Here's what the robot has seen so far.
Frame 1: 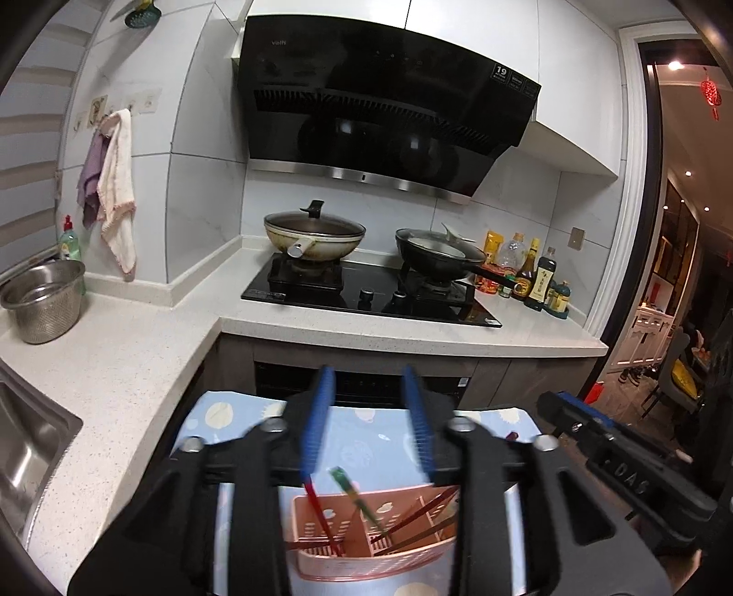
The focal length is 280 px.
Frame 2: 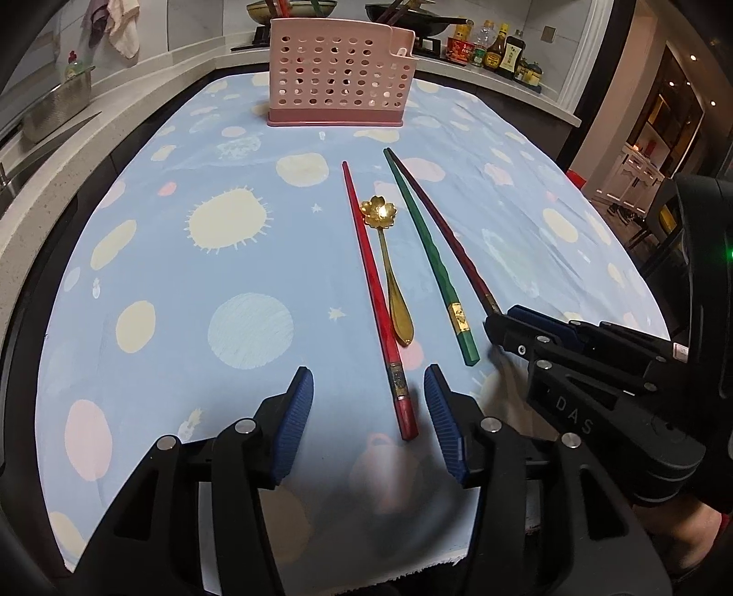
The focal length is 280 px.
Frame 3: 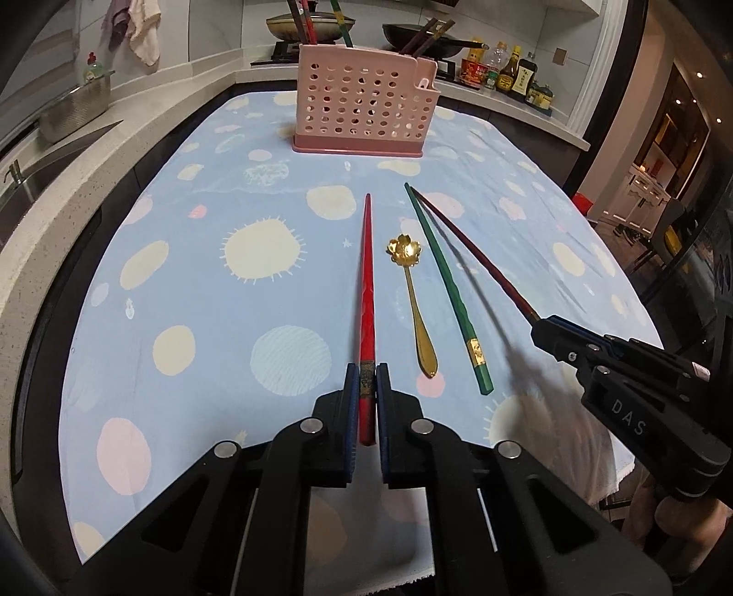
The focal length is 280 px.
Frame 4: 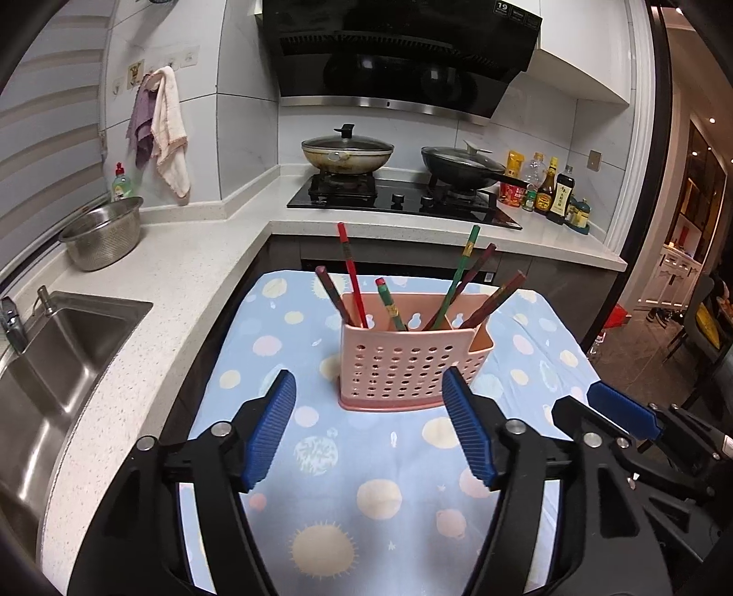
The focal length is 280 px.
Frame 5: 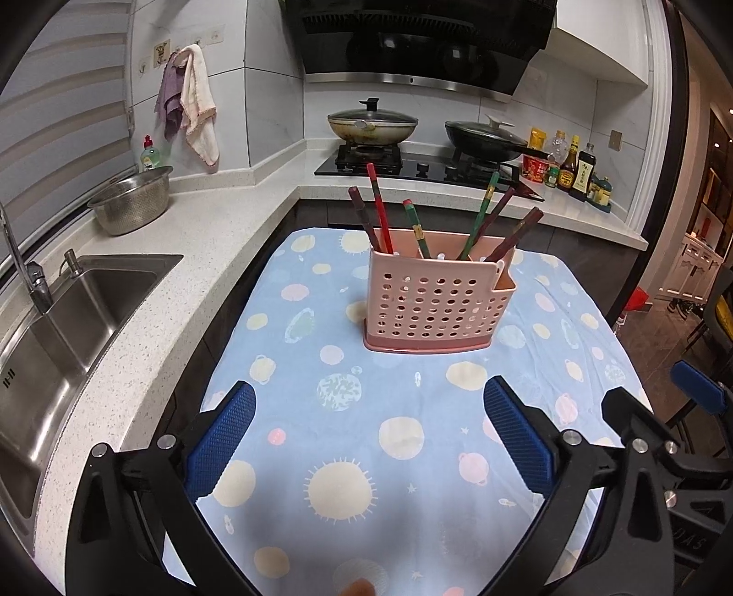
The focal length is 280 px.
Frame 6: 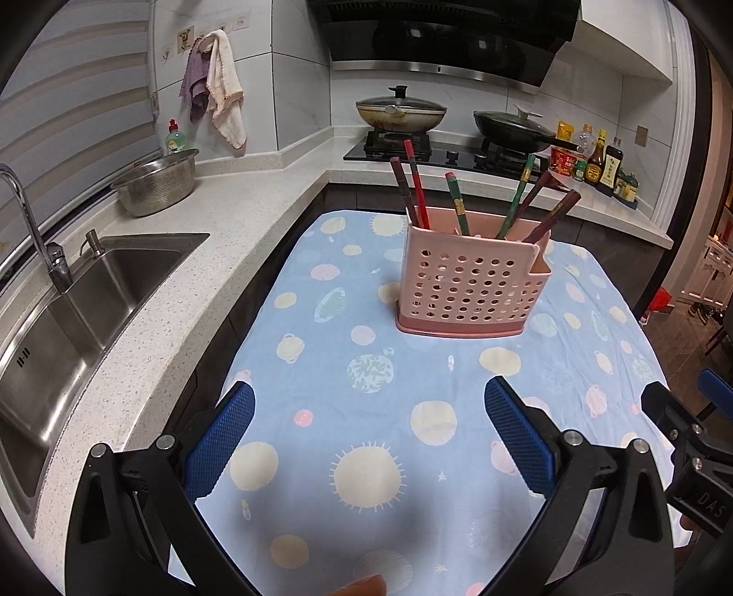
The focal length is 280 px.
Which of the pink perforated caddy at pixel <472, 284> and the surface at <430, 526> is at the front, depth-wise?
The surface at <430, 526> is nearer.
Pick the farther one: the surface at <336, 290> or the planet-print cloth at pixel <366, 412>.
The surface at <336, 290> is deeper.
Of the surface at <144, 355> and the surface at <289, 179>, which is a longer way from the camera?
The farther one is the surface at <289, 179>.
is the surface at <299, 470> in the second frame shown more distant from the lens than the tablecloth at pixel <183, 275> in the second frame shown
no
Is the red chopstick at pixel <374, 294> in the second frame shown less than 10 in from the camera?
yes
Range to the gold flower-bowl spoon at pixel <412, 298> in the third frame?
The depth is 8.0 in.
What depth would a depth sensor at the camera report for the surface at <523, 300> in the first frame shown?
The surface at <523, 300> in the first frame shown sits about 42.7 in away.
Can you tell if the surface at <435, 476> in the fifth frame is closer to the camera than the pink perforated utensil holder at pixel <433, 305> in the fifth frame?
yes
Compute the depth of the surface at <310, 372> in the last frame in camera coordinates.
Looks like 11.8 in.
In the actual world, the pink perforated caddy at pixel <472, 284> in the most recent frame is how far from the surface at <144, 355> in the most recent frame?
Roughly 14.6 in in a straight line.
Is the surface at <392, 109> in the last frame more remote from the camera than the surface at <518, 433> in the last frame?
yes
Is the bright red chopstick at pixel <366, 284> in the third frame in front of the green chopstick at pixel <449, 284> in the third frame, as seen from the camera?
yes
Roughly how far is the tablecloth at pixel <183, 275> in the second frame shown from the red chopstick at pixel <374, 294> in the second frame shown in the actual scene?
4.9 in
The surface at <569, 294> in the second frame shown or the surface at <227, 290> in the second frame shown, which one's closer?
the surface at <227, 290> in the second frame shown
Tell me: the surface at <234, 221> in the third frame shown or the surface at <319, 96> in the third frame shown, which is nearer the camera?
The surface at <234, 221> in the third frame shown is closer.
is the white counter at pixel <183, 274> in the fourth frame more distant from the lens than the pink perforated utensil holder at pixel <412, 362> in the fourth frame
yes
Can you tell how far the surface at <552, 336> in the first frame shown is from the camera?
The camera is 31.8 in from the surface at <552, 336> in the first frame shown.
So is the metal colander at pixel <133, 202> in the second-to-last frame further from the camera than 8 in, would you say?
yes
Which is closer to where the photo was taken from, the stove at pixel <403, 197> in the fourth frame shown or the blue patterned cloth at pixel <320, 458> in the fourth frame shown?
The blue patterned cloth, it seems.
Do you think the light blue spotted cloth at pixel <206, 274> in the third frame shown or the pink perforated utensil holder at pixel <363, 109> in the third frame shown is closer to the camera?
The light blue spotted cloth.
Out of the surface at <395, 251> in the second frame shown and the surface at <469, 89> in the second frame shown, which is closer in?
That's the surface at <395, 251> in the second frame shown.
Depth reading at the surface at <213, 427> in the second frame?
Roughly 4.4 in.
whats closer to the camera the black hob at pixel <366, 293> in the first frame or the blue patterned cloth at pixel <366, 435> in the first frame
I'd say the blue patterned cloth.
